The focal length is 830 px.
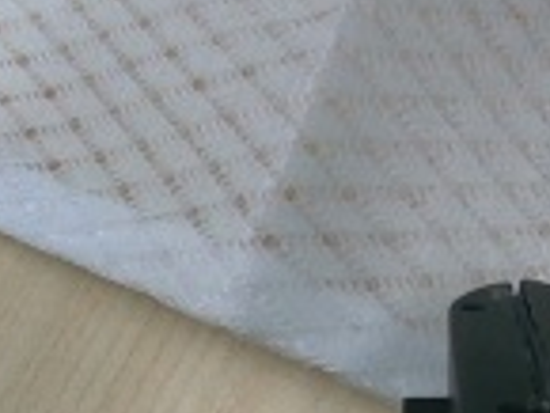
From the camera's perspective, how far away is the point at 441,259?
119mm

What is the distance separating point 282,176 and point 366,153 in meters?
0.013

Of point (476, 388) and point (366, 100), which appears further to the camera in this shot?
point (366, 100)

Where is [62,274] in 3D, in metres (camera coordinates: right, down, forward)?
(-0.031, 0.011, 0.134)

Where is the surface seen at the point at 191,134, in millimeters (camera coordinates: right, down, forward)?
(-12, -11, 136)

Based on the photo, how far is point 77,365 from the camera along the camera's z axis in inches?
5.01

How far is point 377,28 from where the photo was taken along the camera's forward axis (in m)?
0.135

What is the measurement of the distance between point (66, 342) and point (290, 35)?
2.31 inches

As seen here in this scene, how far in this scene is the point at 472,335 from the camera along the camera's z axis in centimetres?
8.2

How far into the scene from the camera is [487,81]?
0.419ft

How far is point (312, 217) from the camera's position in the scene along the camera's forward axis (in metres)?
0.126

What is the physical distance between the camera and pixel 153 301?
0.129 m

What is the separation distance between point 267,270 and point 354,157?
22 mm

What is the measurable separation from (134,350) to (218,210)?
0.079 feet

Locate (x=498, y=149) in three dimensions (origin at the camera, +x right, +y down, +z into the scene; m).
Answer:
(0.034, -0.009, 0.123)

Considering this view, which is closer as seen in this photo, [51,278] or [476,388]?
[476,388]

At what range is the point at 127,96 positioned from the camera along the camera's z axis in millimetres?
141

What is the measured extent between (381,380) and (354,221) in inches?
0.96

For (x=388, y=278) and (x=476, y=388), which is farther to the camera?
(x=388, y=278)

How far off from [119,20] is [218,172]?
3.3 centimetres

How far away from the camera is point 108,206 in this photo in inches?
5.29
